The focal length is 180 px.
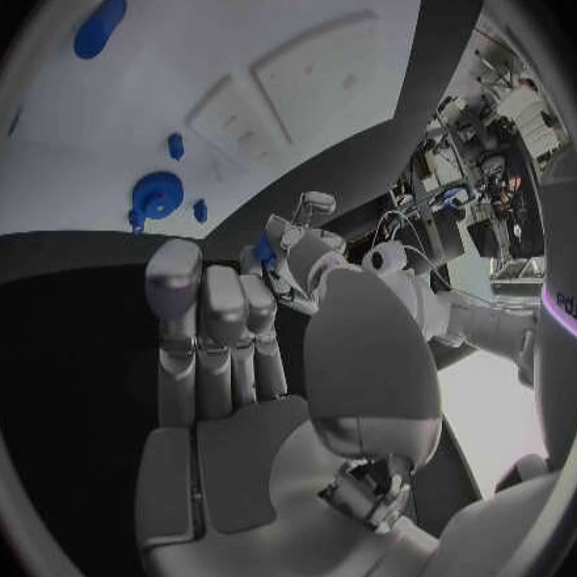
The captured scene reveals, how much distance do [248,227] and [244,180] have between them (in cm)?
18.7

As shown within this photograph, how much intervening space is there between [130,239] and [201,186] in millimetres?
143

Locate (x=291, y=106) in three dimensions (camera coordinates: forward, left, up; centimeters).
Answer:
(14.8, -0.4, 15.2)

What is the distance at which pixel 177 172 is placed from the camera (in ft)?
0.53

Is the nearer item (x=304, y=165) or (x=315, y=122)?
(x=315, y=122)

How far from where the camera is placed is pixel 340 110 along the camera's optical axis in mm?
173

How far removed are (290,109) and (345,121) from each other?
0.09m

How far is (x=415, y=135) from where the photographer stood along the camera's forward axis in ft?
0.86

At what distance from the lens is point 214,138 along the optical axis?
0.14 metres

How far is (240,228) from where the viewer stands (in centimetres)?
41.2

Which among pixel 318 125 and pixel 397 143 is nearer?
pixel 318 125

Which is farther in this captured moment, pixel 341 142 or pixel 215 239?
pixel 215 239

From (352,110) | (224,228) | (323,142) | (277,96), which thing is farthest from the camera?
(224,228)

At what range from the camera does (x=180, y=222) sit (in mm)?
249

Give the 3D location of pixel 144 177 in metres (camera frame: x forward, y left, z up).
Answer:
(0.136, 0.150, 0.095)

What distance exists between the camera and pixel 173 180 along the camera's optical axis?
0.16m

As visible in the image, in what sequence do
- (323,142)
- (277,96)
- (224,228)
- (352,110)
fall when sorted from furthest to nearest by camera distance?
1. (224,228)
2. (323,142)
3. (352,110)
4. (277,96)

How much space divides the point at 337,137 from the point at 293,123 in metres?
0.09

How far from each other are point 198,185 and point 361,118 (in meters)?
0.23

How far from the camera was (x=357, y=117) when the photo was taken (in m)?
0.19

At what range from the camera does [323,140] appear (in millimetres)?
224

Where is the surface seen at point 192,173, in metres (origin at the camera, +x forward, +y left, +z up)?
(0.176, 0.114, 0.110)

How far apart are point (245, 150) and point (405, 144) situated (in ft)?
1.15
